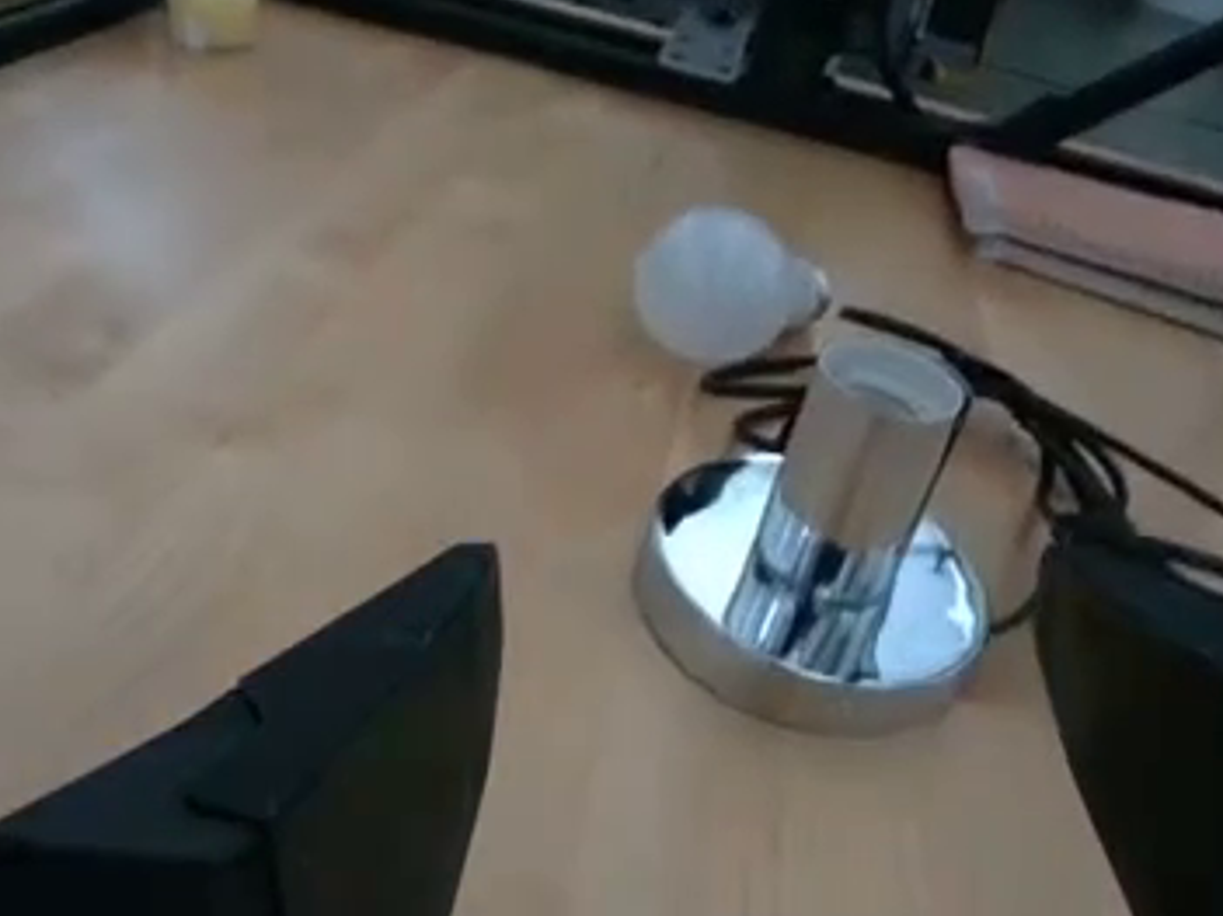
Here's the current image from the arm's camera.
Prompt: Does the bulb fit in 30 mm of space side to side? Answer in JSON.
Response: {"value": false}

